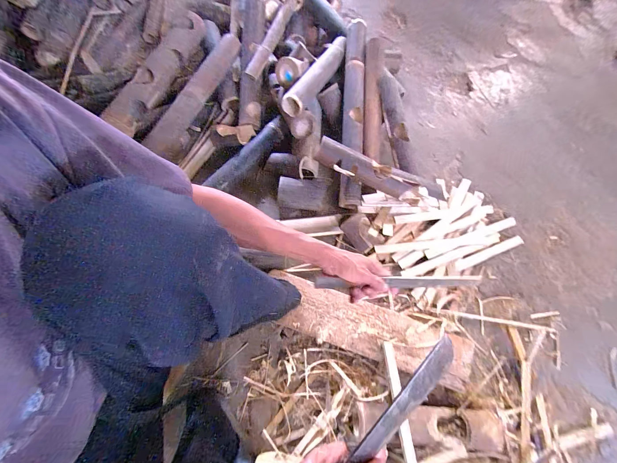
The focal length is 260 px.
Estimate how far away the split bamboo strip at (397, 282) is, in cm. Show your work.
Opposite edges: (313, 282), (480, 281)
Actual size ≈ 30.6 cm
Size in pixels = √((480 - 313)² + (282 - 281)²) = 167 px
Distance from the camera = focal length · actual size / size in pixels = 260 · 30.6 / 167 = 47.6 cm
